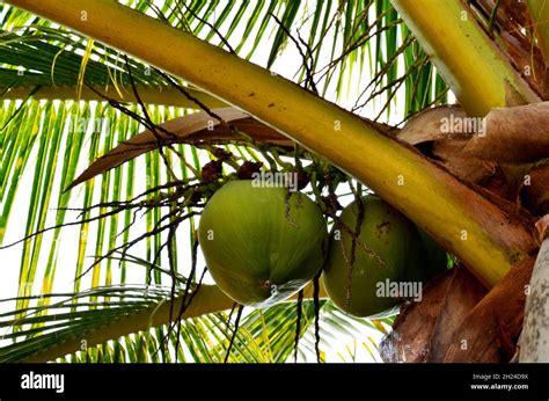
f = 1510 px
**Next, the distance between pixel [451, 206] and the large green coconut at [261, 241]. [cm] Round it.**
30

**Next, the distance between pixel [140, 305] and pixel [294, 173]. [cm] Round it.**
61

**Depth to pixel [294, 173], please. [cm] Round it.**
246

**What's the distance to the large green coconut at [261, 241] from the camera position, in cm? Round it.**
234

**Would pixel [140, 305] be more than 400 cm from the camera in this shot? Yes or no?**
No

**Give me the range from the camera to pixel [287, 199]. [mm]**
2358

